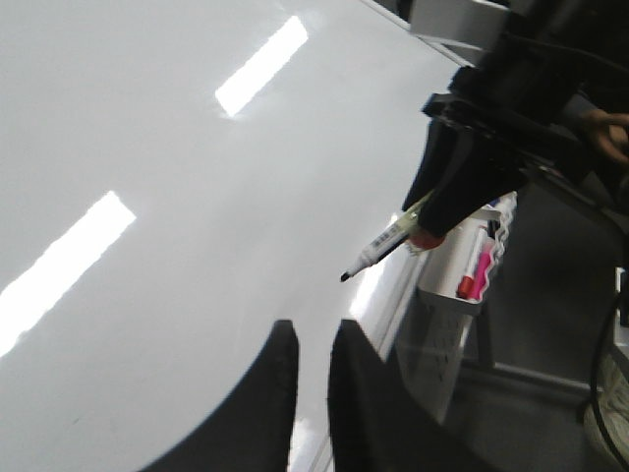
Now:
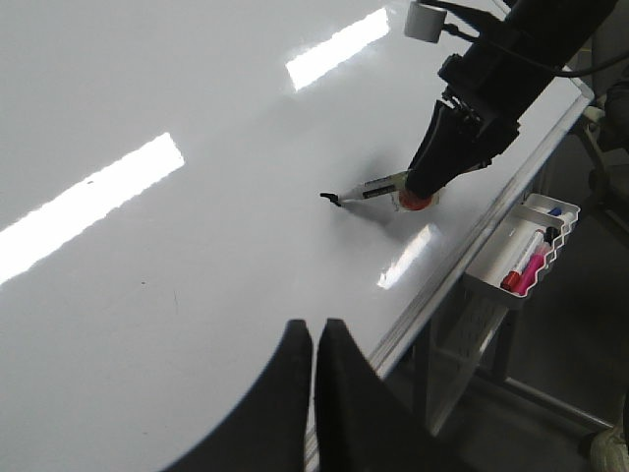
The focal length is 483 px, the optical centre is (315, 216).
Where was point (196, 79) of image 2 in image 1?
[89, 178]
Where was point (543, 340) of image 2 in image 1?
[521, 317]
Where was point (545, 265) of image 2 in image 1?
[495, 262]
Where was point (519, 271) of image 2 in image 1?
[470, 275]
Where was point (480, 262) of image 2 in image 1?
[432, 272]
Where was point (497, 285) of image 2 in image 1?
[453, 295]
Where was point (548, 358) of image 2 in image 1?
[529, 333]
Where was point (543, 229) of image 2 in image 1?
[484, 224]
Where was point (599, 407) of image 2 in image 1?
[587, 370]
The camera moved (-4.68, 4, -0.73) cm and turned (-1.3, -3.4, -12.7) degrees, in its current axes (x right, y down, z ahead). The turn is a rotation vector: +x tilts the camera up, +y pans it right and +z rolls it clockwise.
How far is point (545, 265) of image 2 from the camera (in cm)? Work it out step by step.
Match in image 1: (495, 262)
Lens distortion: small
Without the rotation = (495, 262) rotated by (1.3, 3.4, 12.7) degrees = (514, 294)
Parallax in x = 514 - 545 = -31 px
Pixels from centre = 514 - 315 = 199 px
Depth = (focal length * move right - pixels from centre * move ahead) / parallax = (483 * (-4.68) - 199 * (-0.73)) / (-31) = (-2260.44 - (-145.27)) / (-31) = -2115.17 / (-31) = 68.2 cm
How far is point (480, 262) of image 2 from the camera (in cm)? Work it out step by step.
Match in image 1: (432, 272)
Lens distortion: small
Without the rotation = (432, 272) rotated by (1.3, 3.4, 12.7) degrees = (448, 290)
Parallax in x = 448 - 480 = -32 px
Pixels from centre = 448 - 315 = 133 px
Depth = (focal length * move right - pixels from centre * move ahead) / parallax = (483 * (-4.68) - 133 * (-0.73)) / (-32) = (-2260.44 - (-97.09)) / (-32) = -2163.35 / (-32) = 67.6 cm
